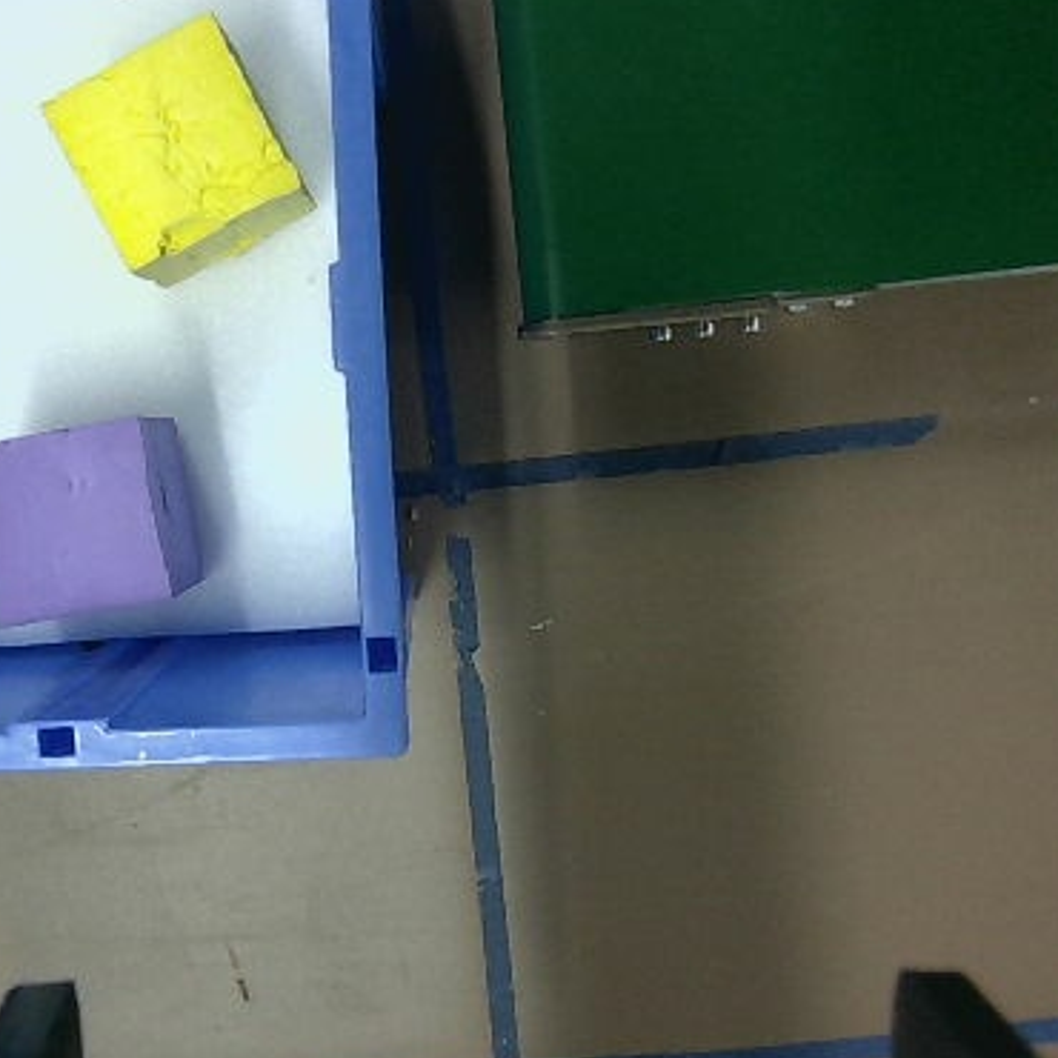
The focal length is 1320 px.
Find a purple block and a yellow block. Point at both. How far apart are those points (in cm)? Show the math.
Purple block: at (84, 516), depth ≈ 41.6 cm
Yellow block: at (178, 158), depth ≈ 40.5 cm
Gap in the image plane ≈ 11.4 cm
Depth gap = 41.6 - 40.5 = 1.1 cm
Straight-line distance = sqrt(gap in the image plane^2 + depth gap^2) = sqrt(11.4^2 + 1.1^2) = 11.5 cm
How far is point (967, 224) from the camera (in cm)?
41.1
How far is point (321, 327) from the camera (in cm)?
46.3
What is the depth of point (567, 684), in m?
0.502
